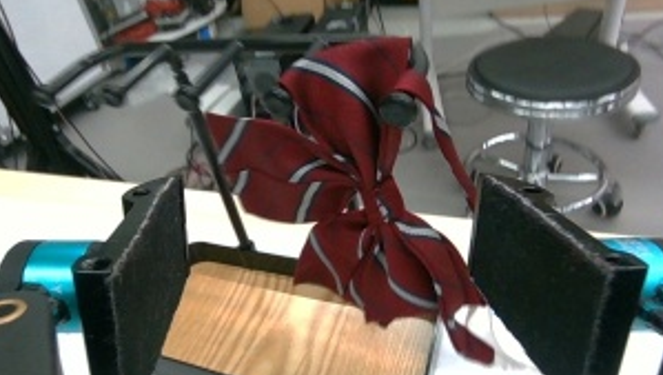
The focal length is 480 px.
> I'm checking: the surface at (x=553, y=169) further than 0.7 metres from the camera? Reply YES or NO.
YES
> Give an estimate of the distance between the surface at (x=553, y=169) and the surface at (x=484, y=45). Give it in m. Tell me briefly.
Around 0.99 metres, point to point.
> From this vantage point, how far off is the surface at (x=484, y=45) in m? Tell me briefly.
Approximately 2.15 metres.
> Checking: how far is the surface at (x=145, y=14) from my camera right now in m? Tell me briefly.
It's 2.63 metres away.
